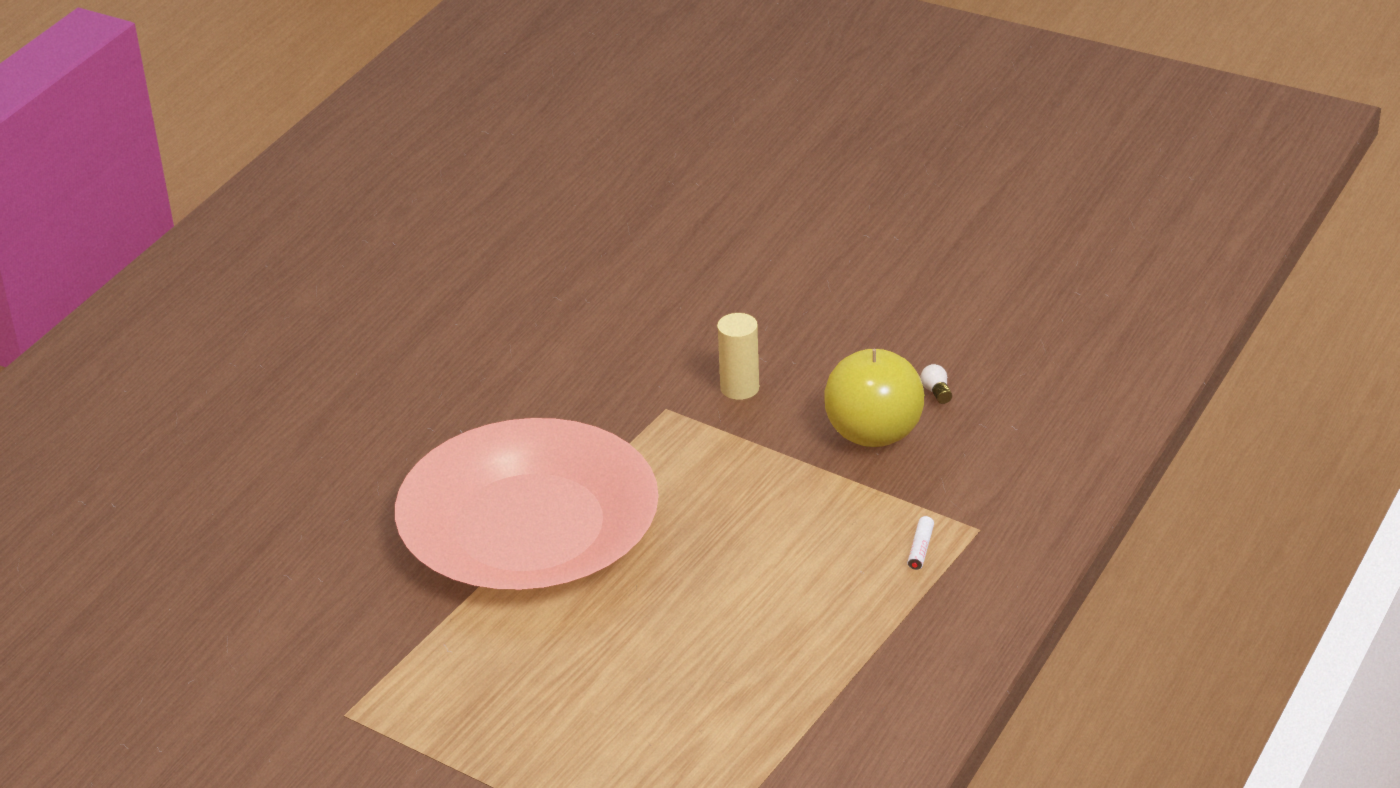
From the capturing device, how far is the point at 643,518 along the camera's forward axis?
182.7 centimetres

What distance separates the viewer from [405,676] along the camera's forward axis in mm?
1745

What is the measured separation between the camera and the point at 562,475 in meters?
1.891

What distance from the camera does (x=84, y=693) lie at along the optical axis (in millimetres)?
1745

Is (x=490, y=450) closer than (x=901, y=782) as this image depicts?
No

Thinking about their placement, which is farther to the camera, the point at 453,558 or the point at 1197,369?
the point at 1197,369

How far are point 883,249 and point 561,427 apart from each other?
338 millimetres

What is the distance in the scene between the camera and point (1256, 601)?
3049mm

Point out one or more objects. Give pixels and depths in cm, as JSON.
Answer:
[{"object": "battery", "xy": [920, 543], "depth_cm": 181.1}, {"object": "plate", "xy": [526, 503], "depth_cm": 187.0}]

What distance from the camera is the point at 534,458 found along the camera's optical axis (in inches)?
74.82

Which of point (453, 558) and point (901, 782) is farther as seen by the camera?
point (453, 558)

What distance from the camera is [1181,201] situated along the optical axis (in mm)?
2137

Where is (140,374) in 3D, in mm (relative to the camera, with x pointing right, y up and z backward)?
(-417, 15, -2012)

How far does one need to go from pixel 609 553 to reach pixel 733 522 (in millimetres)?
97

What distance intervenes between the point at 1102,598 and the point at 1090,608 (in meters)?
0.022

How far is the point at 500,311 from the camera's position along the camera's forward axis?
2.057 metres

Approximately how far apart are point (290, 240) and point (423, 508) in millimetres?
377

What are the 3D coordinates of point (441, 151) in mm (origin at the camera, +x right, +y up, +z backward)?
(-214, 201, -2237)
